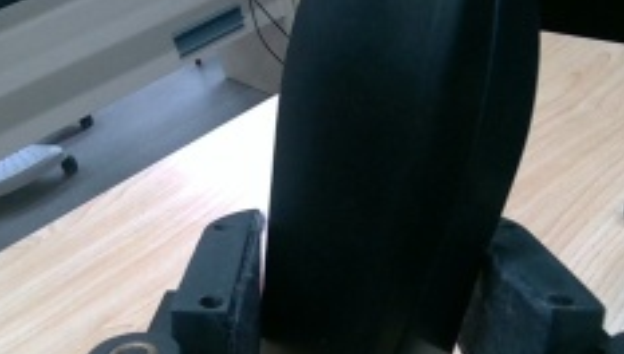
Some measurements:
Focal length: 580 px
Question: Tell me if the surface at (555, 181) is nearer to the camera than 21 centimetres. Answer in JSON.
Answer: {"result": false}

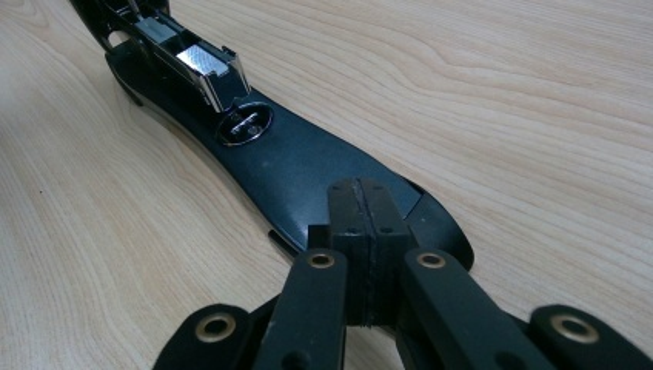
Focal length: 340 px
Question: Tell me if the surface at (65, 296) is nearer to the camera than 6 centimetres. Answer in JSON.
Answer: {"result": false}

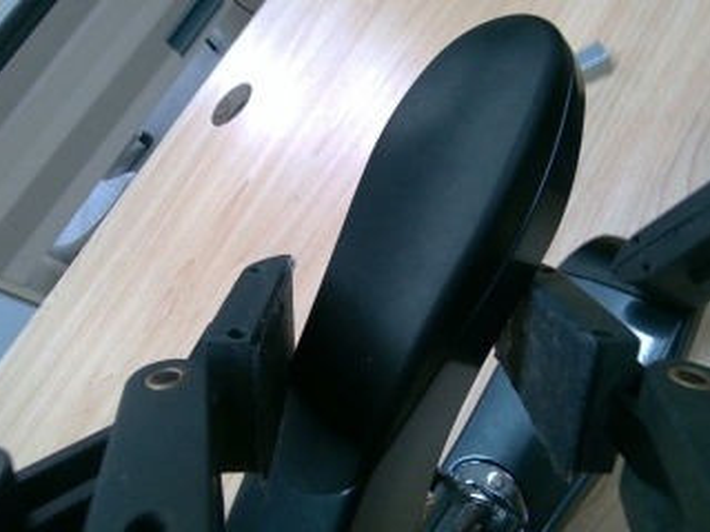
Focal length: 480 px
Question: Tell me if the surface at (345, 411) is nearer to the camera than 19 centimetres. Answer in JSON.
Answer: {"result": true}

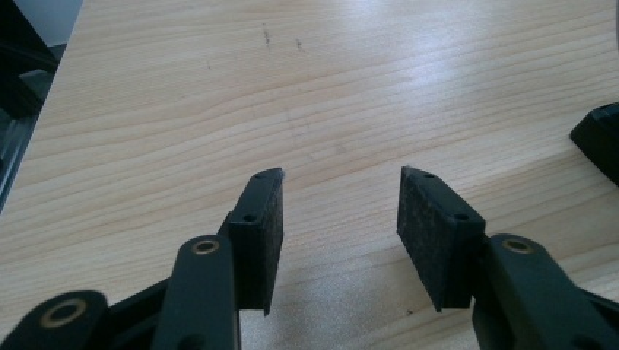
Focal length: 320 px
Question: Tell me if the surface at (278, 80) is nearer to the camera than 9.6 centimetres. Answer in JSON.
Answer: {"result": false}

